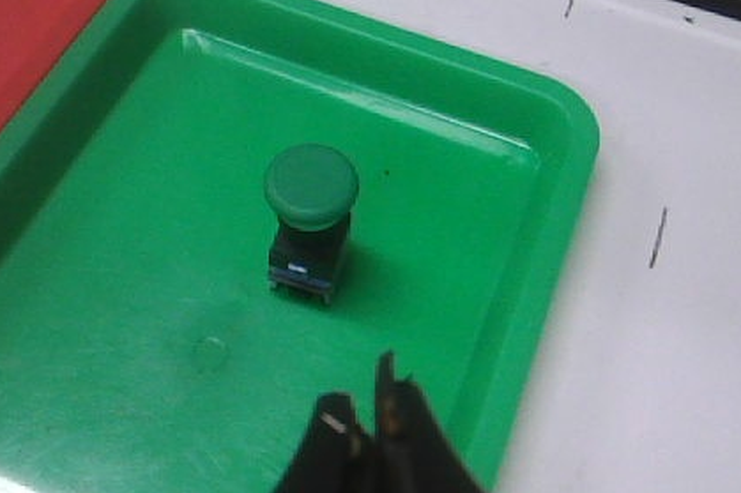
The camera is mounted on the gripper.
Question: Suppose the camera sits at the origin with axes x right, y down, z forward. Where, in millimeters, is the green button?
Answer: (-17, -16, 341)

